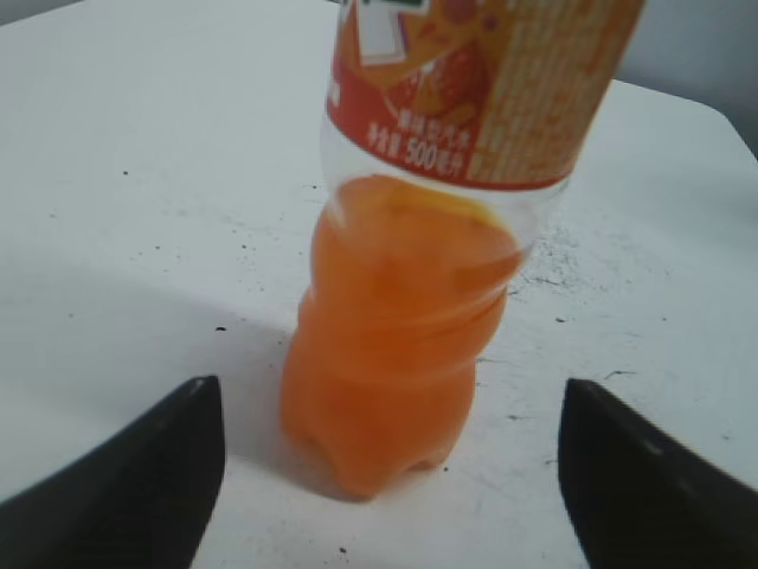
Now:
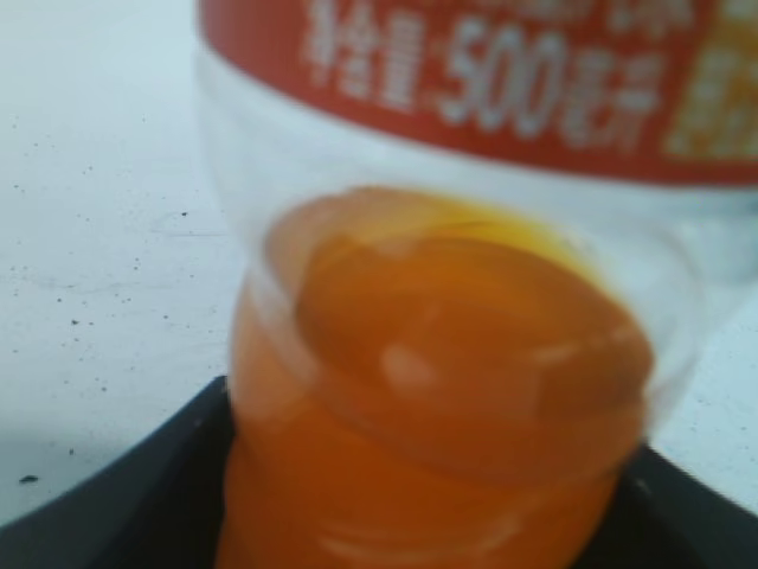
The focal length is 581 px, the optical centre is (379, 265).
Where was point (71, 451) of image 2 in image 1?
[243, 318]
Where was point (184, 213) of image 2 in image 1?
[314, 186]
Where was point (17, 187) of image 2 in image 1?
[204, 152]
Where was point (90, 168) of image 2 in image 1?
[251, 145]
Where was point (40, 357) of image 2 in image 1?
[224, 264]
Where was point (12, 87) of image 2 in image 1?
[196, 75]
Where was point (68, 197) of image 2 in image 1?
[237, 164]
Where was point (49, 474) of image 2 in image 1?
[231, 329]
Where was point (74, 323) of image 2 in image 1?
[243, 247]
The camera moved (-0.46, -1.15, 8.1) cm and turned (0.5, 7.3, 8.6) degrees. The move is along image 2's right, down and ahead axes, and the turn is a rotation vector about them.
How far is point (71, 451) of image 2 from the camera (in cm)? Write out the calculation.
Same point in image 1: (243, 318)
Lens distortion: small
With the camera's turn undone = (243, 318) rotated by (-0.5, -7.3, -8.6) degrees = (173, 351)
Parallax in x = 173 - 71 = 102 px
Pixels from centre = 173 - 379 = -206 px
Depth = (focal length × move right - pixels from centre × move ahead) / parallax = (581 × (-0.46) - (-206) × 8.1) / 102 = (-267.26 - (-1668.6)) / 102 = 1401.34 / 102 = 13.7 cm
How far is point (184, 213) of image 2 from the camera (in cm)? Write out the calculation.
Same point in image 1: (314, 186)
Lens distortion: small
With the camera's turn undone = (314, 186) rotated by (-0.5, -7.3, -8.6) degrees = (227, 206)
Parallax in x = 227 - 184 = 43 px
Pixels from centre = 227 - 379 = -152 px
Depth = (focal length × move right - pixels from centre × move ahead) / parallax = (581 × (-0.46) - (-152) × 8.1) / 43 = (-267.26 - (-1231.2)) / 43 = 963.94 / 43 = 22.4 cm
